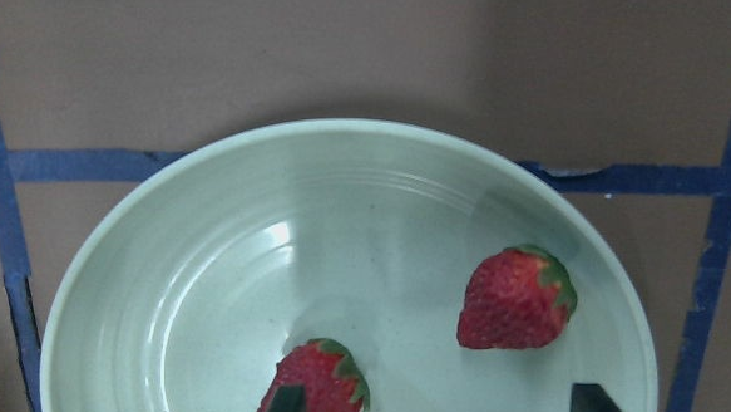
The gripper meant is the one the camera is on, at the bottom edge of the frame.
Q1. lateral offset of the plate at pixel (281, 236) from the end effector's fingertips. Answer in cm. Positive means right.
A1. -4.9

Q2. My fingers vs the red strawberry at pixel (520, 299): how far apart, left to right in cm? Count right as positive.
A2. 2.4

Q3. From the wrist camera's point of view, how high or low is the plate at pixel (281, 236) relative to the gripper's aim in cm? Use signs: + is down.
A3. -4.2

